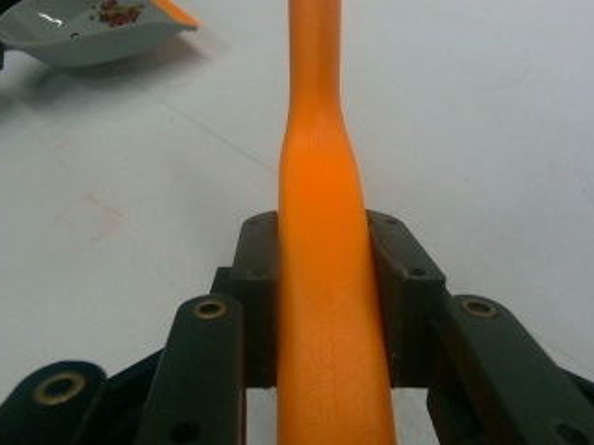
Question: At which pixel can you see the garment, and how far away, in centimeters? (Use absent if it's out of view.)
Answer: absent

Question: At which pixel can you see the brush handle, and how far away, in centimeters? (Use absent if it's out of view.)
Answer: (322, 223), 9.5cm

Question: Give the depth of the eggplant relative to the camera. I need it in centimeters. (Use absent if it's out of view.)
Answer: absent

